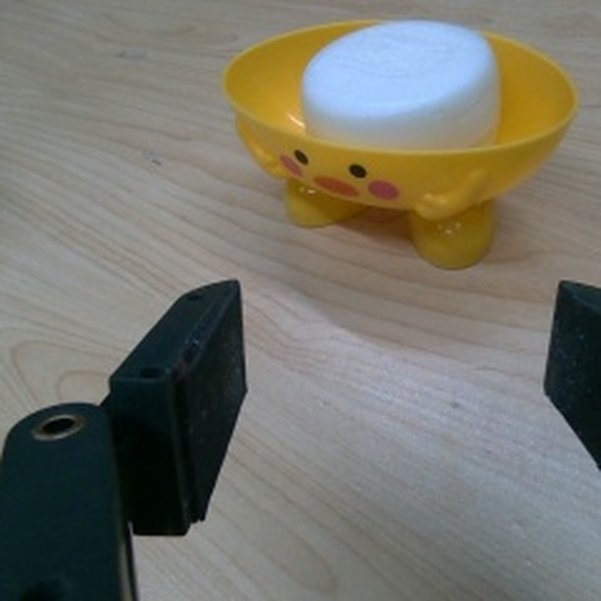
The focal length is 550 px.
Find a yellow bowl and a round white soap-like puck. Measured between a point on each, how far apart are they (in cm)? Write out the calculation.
Yellow bowl: pixel (444, 184), depth: about 16.2 cm
Round white soap-like puck: pixel (401, 81), depth: about 16.6 cm
Offset in the image plane: about 3.5 cm
Depth offset = 16.6 - 16.2 = 0.4 cm
Straight-line distance = sqrt(offset in the image plane^2 + depth offset^2) = sqrt(3.5^2 + 0.4^2) = 3.5 cm
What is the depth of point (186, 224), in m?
0.24
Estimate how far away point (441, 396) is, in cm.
16.9
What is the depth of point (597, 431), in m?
0.09
